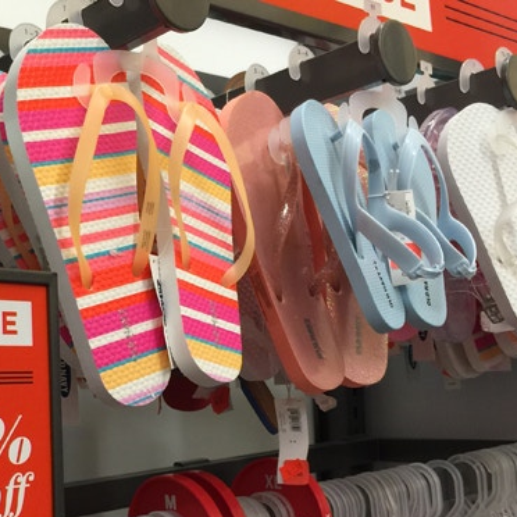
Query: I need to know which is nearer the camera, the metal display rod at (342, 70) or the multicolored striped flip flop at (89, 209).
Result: multicolored striped flip flop
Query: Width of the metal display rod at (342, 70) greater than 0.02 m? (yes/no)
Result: yes
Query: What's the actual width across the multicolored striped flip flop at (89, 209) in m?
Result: 0.088
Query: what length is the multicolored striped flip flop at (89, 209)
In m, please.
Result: 0.266
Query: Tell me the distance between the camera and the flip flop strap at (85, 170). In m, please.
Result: 0.903
